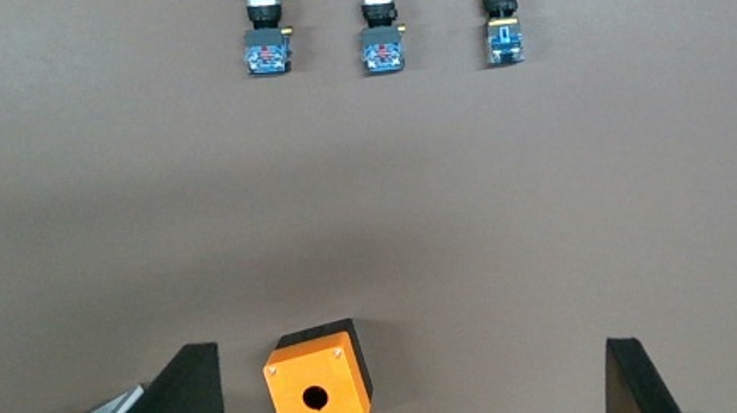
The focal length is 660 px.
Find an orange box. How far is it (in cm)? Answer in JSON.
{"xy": [314, 369], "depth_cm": 56.6}
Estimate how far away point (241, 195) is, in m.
0.608
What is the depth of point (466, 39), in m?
0.597
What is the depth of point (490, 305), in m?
0.623
